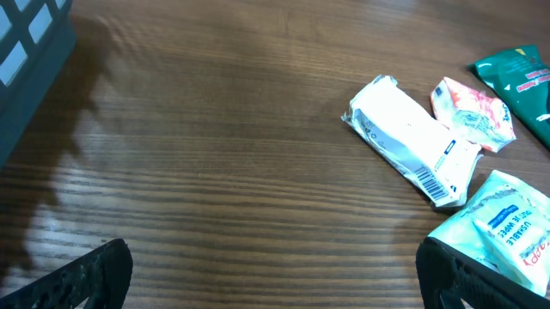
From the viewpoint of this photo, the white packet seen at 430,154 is 24 cm away.
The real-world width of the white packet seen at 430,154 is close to 6 cm.
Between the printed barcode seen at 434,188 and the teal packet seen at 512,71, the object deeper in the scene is the teal packet.
